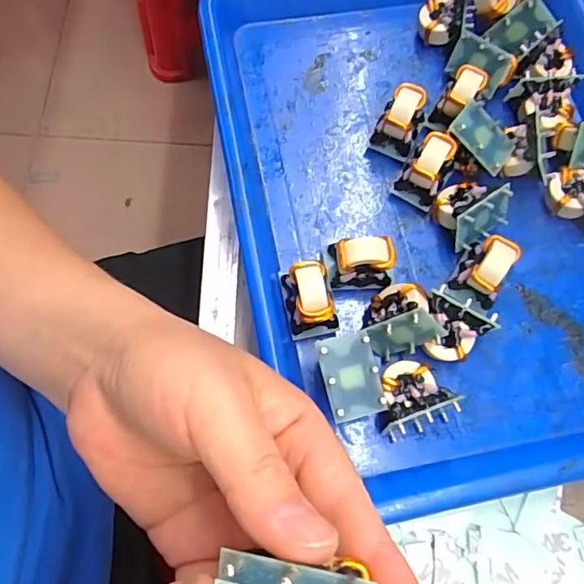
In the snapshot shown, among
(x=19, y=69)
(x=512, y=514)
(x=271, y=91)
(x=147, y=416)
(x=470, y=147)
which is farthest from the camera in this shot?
(x=19, y=69)

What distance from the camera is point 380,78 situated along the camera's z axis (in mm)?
336

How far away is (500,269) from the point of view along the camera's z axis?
0.848 feet

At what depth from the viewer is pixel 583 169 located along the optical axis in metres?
0.29

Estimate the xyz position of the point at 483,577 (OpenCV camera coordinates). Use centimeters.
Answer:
(8.8, 13.2, 23.4)

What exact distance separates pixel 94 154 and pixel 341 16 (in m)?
0.96

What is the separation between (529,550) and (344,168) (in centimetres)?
22.7

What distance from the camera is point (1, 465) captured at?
0.25 metres

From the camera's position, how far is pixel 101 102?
1136 millimetres

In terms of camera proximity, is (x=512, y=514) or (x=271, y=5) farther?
(x=271, y=5)

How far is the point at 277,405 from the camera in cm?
16.8

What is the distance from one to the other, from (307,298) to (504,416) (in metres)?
0.12

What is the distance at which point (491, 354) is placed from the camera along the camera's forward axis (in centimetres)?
27.7

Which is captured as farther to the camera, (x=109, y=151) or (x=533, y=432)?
(x=109, y=151)

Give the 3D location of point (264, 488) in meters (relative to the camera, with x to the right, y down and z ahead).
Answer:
(-0.007, 0.051, 0.131)

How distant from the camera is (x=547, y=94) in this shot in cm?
30.9

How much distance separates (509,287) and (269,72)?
0.667ft

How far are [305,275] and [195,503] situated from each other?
0.406 ft

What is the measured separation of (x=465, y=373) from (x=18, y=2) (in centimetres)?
154.7

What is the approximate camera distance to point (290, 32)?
1.137 ft

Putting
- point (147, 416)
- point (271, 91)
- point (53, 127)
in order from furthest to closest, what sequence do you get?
point (53, 127) → point (271, 91) → point (147, 416)

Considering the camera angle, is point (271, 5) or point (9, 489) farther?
point (271, 5)

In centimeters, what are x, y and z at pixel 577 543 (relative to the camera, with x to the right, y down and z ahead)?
(13.8, 12.2, 24.6)
